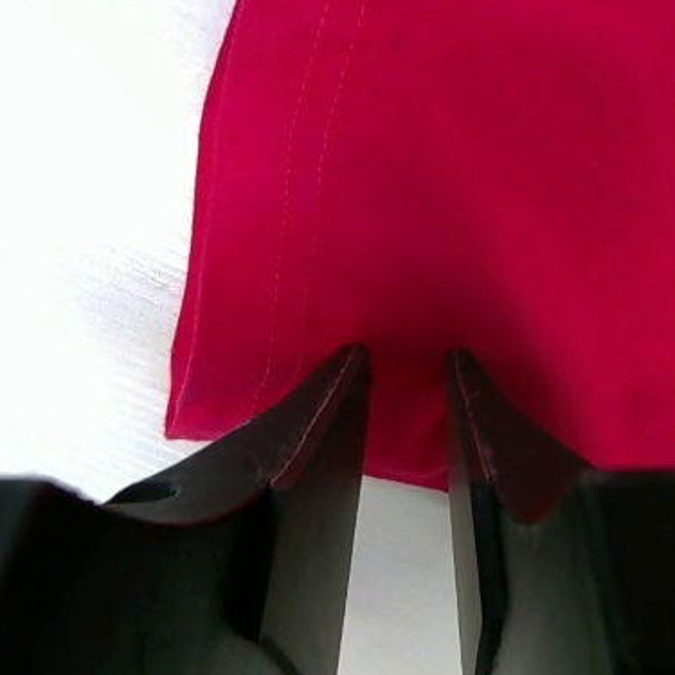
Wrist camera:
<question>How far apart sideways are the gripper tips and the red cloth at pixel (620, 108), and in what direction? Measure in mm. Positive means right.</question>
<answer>42</answer>
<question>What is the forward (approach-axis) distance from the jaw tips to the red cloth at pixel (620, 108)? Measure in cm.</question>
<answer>3.1</answer>
